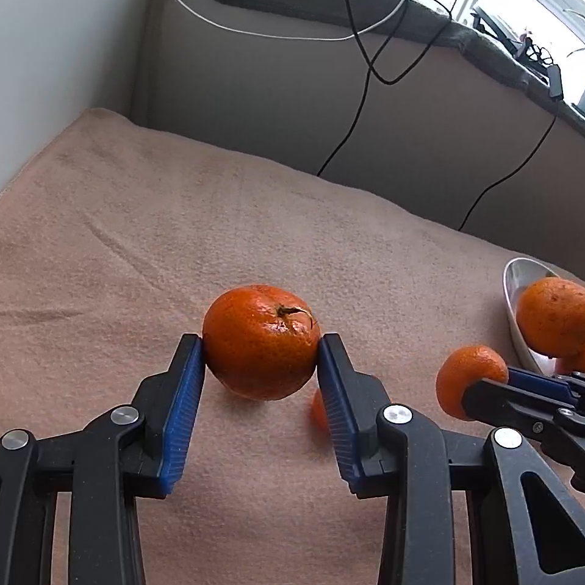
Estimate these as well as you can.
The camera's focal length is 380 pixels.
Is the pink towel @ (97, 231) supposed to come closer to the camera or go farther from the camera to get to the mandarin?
Closer.
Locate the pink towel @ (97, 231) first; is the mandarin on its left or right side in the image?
Right.
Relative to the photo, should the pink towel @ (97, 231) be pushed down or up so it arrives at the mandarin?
Down.
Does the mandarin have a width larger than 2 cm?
Yes.
